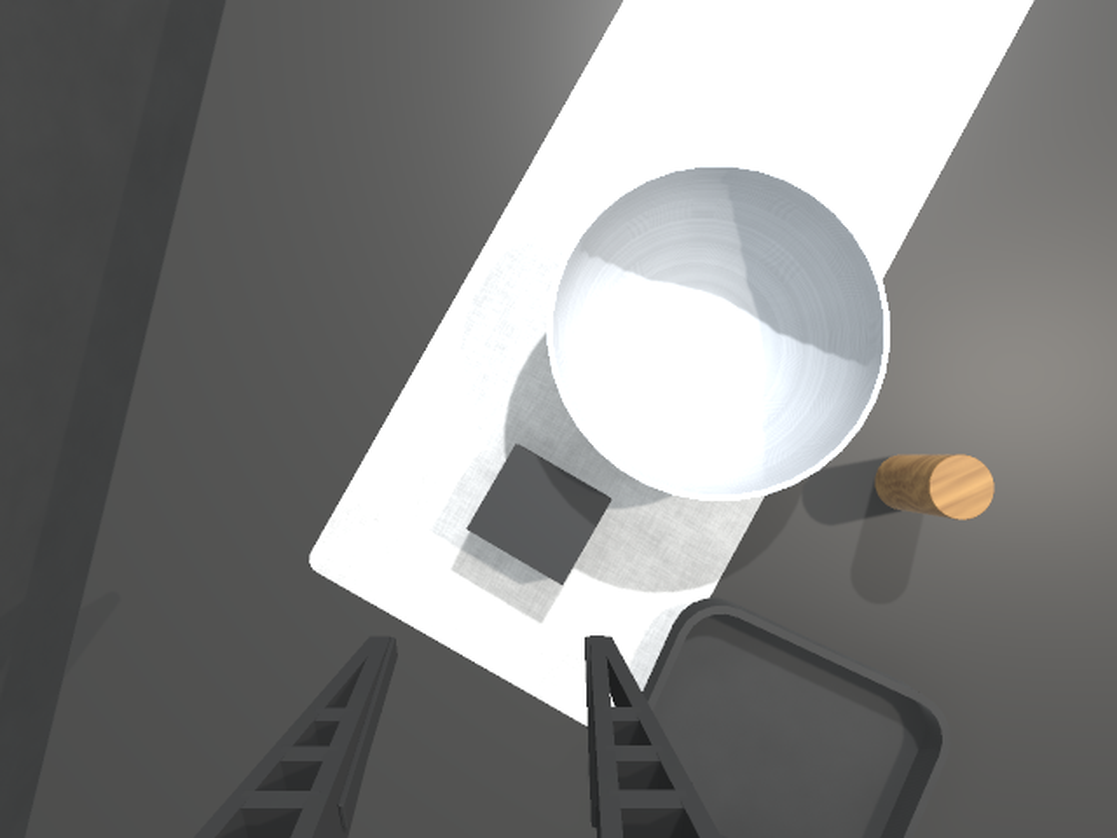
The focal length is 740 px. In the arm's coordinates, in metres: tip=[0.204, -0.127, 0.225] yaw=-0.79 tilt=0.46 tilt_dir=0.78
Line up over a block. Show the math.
Block: pixel (540, 514)
Spot straight below the gripper: (541, 517)
Error right in the picture: about -0.001 m
Error up in the picture: about 0.002 m
Picture right, in the arm's axes = (cos(yaw), sin(yaw)) = (cos(-0.79), sin(-0.79)) = (0.704, -0.710)
Picture up, in the arm's axes = (-sin(yaw), cos(yaw)) = (0.710, 0.704)
Move = error right * picture right + error up * picture up = -0.001 * (0.704, -0.710) + 0.002 * (0.710, 0.704) = (0.001, 0.002) m
Target = tip + move = (0.204, -0.127) + (0.001, 0.002) = (0.205, -0.125) m
Distance to move = sqrt(0.001^2 + 0.002^2) = 0.002 m
Lined up to begin with (within 0.02 m)? 0.002 < 0.02, so yes
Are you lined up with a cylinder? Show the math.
Cylinder: pixel (936, 486)
Spot straight below the gripper: (541, 517)
Error right in the picture: about 0.209 m
Error up in the picture: about 0.019 m
Picture right, in the arm's axes = (cos(yaw), sin(yaw)) = (cos(-0.79), sin(-0.79)) = (0.704, -0.710)
Picture up, in the arm's axes = (-sin(yaw), cos(yaw)) = (0.710, 0.704)
Move = error right * picture right + error up * picture up = 0.209 * (0.704, -0.710) + 0.019 * (0.710, 0.704) = (0.161, -0.135) m
Target = tip + move = (0.204, -0.127) + (0.161, -0.135) = (0.365, -0.262) m
Distance to move = sqrt(0.161^2 + (-0.135)^2) = 0.210 m
Lined up (within 0.02 m)? 0.210 >= 0.02, so no
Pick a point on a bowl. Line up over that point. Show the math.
Bowl: pixel (718, 330)
Spot straight below the gripper: (541, 517)
Error right in the picture: about 0.109 m
Error up in the picture: about 0.113 m
Picture right, in the arm's axes = (cos(yaw), sin(yaw)) = (cos(-0.79), sin(-0.79)) = (0.704, -0.710)
Picture up, in the arm's axes = (-sin(yaw), cos(yaw)) = (0.710, 0.704)
Move = error right * picture right + error up * picture up = 0.109 * (0.704, -0.710) + 0.113 * (0.710, 0.704) = (0.157, 0.002) m
Target = tip + move = (0.204, -0.127) + (0.157, 0.002) = (0.361, -0.125) m
Distance to move = sqrt(0.157^2 + 0.002^2) = 0.157 m
Lined up to begin with (within 0.02 m)? 0.157 >= 0.02, so no
